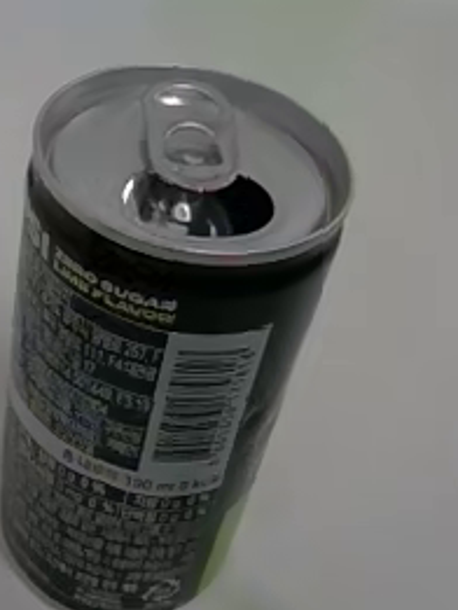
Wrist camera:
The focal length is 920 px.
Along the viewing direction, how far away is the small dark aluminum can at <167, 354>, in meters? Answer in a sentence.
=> From the viewpoint of this photo, the small dark aluminum can at <167, 354> is 0.141 meters away.
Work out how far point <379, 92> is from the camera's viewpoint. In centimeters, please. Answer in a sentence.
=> The distance between the lens and point <379, 92> is 38.3 centimeters.
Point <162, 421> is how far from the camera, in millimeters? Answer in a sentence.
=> From the lens, point <162, 421> is about 153 millimeters away.
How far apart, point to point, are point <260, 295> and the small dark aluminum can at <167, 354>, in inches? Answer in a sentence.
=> As the crow flies, point <260, 295> to the small dark aluminum can at <167, 354> is 0.7 inches.
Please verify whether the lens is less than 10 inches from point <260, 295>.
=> yes
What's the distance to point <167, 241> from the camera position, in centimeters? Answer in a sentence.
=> Looking through the camera, point <167, 241> is about 13.0 centimeters away.
